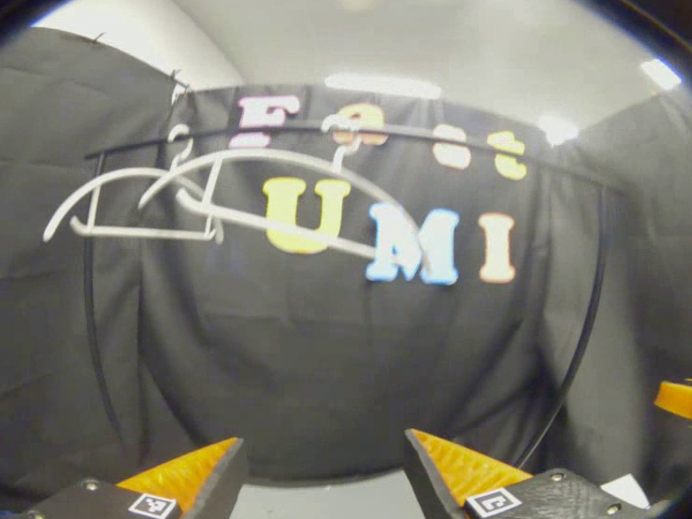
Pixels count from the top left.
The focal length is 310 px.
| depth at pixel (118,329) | 85.6 cm |
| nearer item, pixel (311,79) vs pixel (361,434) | Pixel (361,434) |
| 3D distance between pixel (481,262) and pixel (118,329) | 139.3 cm |
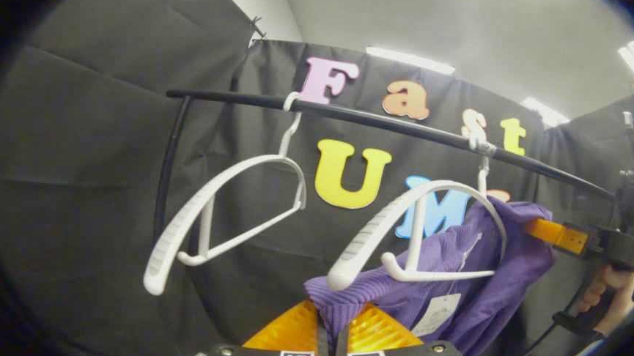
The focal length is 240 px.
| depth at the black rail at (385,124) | 28.4 cm |
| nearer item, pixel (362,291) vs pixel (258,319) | Pixel (362,291) |
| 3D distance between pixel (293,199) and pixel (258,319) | 66.8 cm |
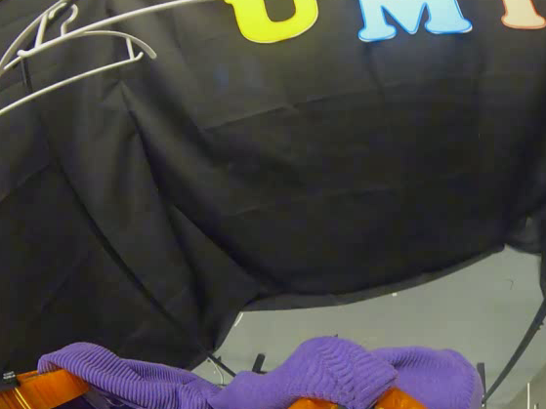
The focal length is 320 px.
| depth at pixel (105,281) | 108.0 cm |
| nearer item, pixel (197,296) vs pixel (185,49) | Pixel (185,49) |
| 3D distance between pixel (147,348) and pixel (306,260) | 86.9 cm |
